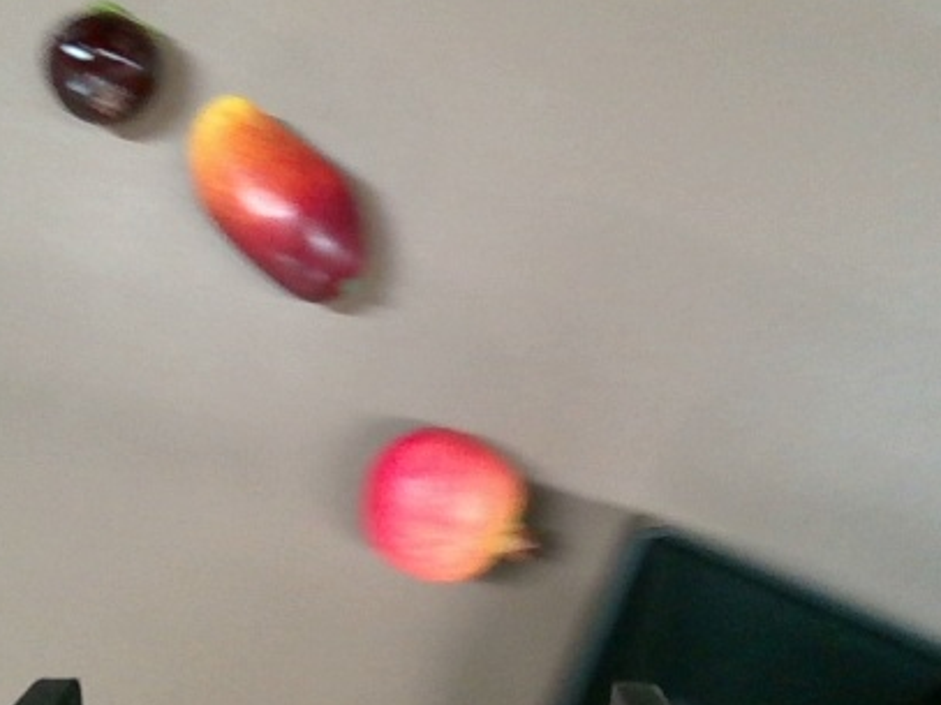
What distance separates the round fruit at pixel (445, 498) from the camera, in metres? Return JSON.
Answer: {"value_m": 0.424}
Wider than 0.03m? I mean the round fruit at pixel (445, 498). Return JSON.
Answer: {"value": true}
